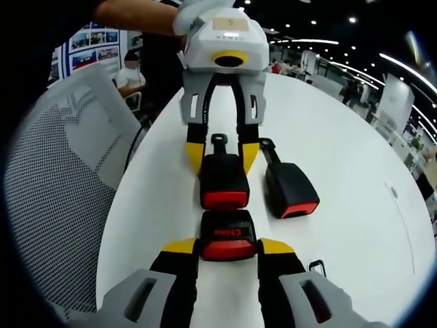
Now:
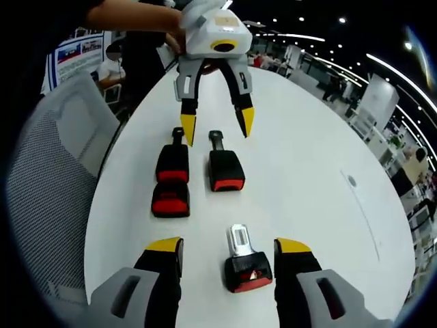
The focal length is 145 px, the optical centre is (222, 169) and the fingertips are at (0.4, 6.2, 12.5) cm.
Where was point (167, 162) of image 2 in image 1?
[214, 179]
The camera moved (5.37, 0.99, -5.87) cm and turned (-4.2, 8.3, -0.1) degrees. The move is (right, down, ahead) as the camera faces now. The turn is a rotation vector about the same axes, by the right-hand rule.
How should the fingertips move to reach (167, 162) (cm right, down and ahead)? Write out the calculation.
Match in image 1: (214, 179)
Lens distortion: too large to triangulate
Estimated depth ≈ 20.7 cm
Right of the camera ≈ -8.3 cm
Down from the camera ≈ -1.1 cm
From the fingertips = (right, down, depth) - fingertips = (-8.3, -1.1, 20.7) - (0.4, 6.2, 12.5) = (-8.7, -7.3, 8.2) cm
Would closing now pinch that exact spot? no
